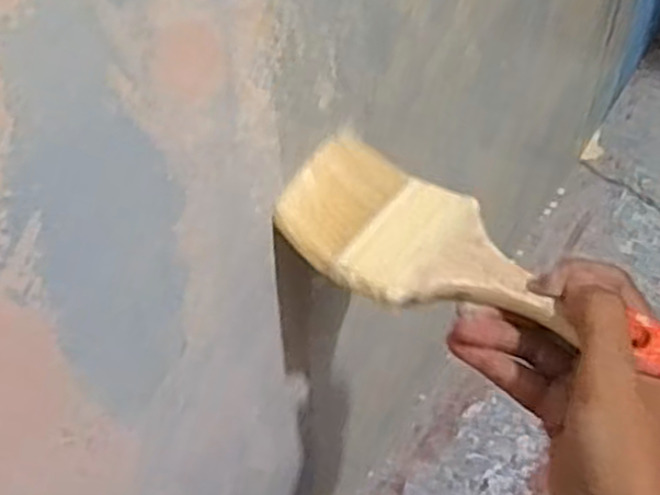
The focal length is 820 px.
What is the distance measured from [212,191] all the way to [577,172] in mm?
818

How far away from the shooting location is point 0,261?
25.0 centimetres

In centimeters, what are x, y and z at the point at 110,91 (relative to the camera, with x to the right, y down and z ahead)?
(-7.0, -5.0, 26.2)

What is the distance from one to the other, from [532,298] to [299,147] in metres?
0.131

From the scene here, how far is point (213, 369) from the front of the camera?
41.0cm

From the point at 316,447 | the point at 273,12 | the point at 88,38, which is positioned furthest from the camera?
the point at 316,447

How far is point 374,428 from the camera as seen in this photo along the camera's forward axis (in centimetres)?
77.3

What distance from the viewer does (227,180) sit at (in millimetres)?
347

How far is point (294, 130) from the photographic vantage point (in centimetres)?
38.3

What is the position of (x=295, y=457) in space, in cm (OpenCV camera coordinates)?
(-2.5, 15.3, 58.9)

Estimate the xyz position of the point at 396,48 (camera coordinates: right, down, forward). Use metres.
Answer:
(0.036, -0.108, 0.448)

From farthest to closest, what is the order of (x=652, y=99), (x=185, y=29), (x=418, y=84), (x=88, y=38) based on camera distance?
(x=652, y=99)
(x=418, y=84)
(x=185, y=29)
(x=88, y=38)

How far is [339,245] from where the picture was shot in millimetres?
395

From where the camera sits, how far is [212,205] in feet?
1.128

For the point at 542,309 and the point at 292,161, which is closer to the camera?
the point at 542,309

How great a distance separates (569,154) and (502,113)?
0.353 meters

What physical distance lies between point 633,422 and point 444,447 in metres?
0.542

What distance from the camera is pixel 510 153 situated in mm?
763

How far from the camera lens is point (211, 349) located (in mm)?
399

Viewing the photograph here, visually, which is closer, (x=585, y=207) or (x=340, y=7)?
(x=340, y=7)

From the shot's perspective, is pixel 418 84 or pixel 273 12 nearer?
pixel 273 12

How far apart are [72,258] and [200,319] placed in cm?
10.6
